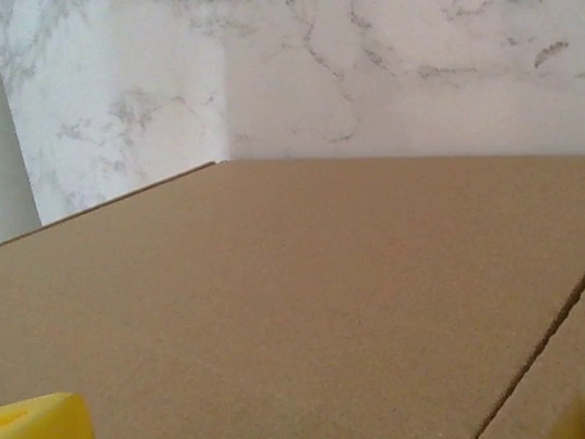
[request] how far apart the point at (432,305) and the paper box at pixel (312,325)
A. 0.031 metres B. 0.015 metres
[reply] A.
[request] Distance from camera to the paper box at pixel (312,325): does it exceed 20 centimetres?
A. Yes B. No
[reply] B.
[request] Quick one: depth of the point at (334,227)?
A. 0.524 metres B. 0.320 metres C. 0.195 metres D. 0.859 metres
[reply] C.
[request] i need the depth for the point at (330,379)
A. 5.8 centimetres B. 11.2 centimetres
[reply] B.
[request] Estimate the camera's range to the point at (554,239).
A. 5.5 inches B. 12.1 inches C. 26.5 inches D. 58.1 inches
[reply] A.
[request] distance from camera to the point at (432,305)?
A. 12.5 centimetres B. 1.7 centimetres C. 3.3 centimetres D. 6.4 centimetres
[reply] A.
